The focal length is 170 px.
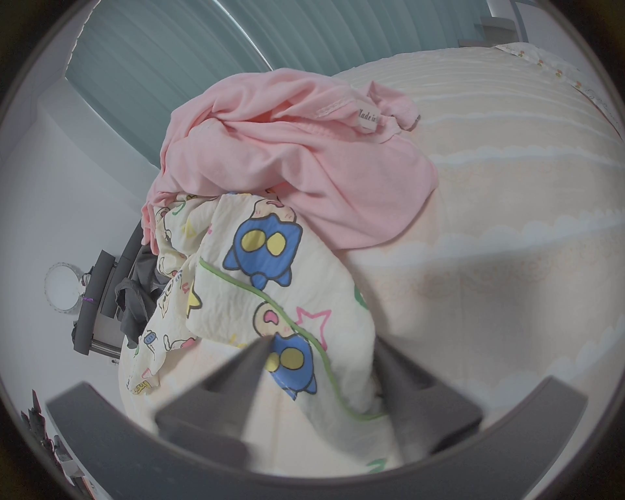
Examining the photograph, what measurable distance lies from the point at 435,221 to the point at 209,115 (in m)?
0.168

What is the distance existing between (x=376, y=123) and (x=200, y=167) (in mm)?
122

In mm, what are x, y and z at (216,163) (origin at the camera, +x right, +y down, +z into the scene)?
(-57, -51, 85)

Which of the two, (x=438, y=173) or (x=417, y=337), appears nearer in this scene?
(x=417, y=337)

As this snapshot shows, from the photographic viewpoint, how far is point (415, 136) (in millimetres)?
125

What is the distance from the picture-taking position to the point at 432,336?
61 mm

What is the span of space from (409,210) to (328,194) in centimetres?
4.6

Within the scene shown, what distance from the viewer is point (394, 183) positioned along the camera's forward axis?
81mm

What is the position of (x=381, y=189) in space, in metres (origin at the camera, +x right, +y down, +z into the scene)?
(0.036, -0.031, 0.081)

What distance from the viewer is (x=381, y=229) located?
90 millimetres

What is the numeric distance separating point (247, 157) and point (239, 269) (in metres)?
0.063

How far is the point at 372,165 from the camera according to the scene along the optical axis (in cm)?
8.1

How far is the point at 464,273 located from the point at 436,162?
8.8 centimetres

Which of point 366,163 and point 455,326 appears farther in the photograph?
point 366,163

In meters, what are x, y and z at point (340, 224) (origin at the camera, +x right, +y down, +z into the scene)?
(0.016, -0.014, 0.093)

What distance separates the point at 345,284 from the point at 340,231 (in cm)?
3.6

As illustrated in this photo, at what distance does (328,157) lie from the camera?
3.16 inches

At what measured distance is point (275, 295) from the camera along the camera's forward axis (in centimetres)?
7.9

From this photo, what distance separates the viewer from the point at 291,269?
0.078 meters

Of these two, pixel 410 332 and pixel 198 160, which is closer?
pixel 410 332

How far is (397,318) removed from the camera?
0.240ft
